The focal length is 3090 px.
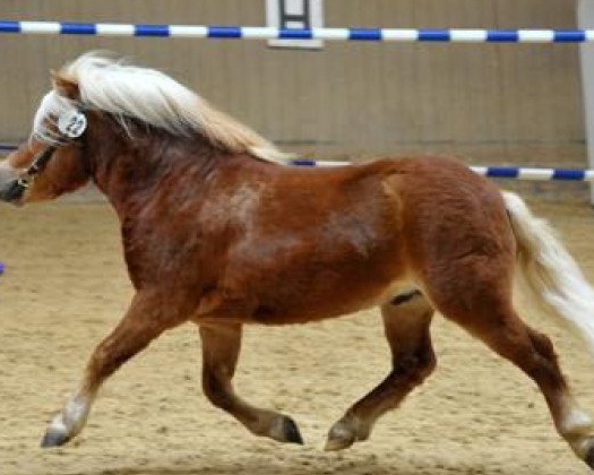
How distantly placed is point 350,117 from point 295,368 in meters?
14.2

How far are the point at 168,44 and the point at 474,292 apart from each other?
17647 mm

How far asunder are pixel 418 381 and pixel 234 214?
1.12 m

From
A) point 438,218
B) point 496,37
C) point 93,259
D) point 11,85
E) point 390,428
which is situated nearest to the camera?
point 438,218

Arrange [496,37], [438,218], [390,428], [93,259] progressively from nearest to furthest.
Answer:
[438,218] < [390,428] < [496,37] < [93,259]

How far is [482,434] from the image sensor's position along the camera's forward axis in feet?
39.7

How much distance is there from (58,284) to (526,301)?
8450mm

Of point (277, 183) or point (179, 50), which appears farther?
point (179, 50)

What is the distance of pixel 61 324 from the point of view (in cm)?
1659

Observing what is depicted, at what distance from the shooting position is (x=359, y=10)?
94.5 ft

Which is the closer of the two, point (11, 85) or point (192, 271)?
point (192, 271)

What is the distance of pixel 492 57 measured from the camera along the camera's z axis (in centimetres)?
2973

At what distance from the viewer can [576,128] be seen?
30.2 meters

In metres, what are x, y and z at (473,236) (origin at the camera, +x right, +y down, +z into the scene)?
(0.59, 0.00, 10.29)

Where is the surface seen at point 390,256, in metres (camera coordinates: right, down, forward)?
(0.32, 0.06, 10.42)

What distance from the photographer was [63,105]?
1115cm

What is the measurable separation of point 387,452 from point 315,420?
3.62ft

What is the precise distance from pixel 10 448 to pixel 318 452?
1145 millimetres

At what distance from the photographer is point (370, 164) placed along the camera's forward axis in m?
10.7

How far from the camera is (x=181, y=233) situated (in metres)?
10.7

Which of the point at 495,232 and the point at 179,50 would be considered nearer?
the point at 495,232

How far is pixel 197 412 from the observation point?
42.1 ft

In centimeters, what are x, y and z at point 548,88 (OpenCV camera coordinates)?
(246, -145, 3023)
